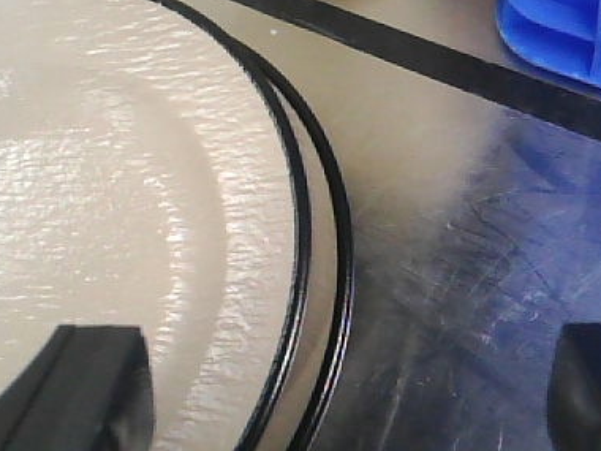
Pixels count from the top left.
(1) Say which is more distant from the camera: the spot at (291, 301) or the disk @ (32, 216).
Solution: The disk @ (32, 216) lies farther out.
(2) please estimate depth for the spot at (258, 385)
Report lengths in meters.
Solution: Depth: 0.233 m.
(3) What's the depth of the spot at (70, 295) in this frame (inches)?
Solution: Roughly 10.7 in.
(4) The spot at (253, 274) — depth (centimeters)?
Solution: The spot at (253, 274) sits about 24.5 cm away.
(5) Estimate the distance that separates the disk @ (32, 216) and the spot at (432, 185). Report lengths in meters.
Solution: Approximately 0.149 m.
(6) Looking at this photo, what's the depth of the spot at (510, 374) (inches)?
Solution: About 10.8 in from the camera.
